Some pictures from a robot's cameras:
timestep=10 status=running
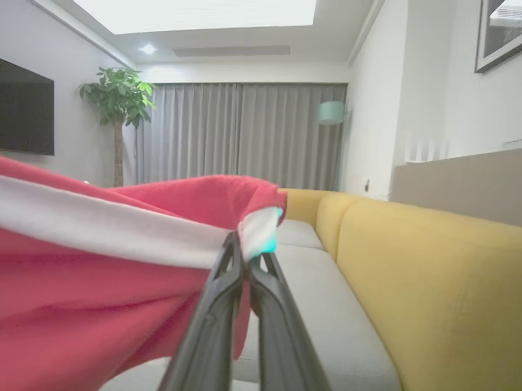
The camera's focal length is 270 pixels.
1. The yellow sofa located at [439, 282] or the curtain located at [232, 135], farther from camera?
The curtain.
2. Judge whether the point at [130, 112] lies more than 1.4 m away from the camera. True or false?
True.
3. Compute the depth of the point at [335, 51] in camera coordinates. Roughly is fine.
About 3.5 m.
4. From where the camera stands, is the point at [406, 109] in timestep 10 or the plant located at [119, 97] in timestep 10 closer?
The point at [406, 109] in timestep 10.
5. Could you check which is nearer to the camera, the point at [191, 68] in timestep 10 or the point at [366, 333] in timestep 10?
The point at [366, 333] in timestep 10.
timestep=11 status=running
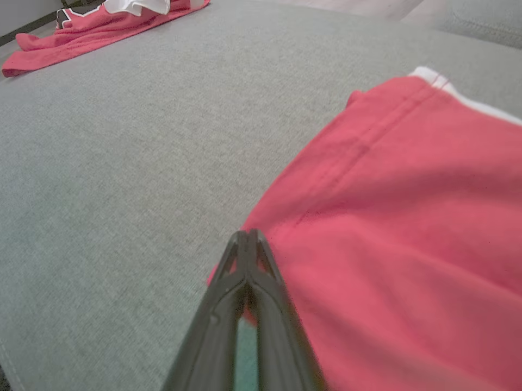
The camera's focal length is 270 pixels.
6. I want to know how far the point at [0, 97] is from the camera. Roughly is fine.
About 0.3 m.
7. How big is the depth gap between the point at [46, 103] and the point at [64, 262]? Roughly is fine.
About 0.1 m.
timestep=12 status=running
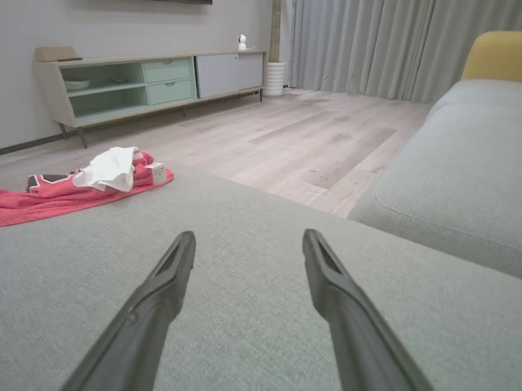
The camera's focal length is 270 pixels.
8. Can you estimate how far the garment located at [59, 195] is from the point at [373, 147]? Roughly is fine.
About 1.7 m.
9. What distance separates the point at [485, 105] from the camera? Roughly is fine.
About 1.1 m.
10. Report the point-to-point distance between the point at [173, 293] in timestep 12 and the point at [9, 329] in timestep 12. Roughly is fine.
About 0.2 m.
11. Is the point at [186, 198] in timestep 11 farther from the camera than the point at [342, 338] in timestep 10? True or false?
False.
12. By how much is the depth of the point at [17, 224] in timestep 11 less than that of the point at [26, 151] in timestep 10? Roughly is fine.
2.0 m.
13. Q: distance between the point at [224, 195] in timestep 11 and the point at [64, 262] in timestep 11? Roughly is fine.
About 0.1 m.
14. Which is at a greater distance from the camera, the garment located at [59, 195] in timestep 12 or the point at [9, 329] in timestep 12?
The garment located at [59, 195] in timestep 12.
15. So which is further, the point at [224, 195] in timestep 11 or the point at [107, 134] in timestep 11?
The point at [107, 134] in timestep 11.
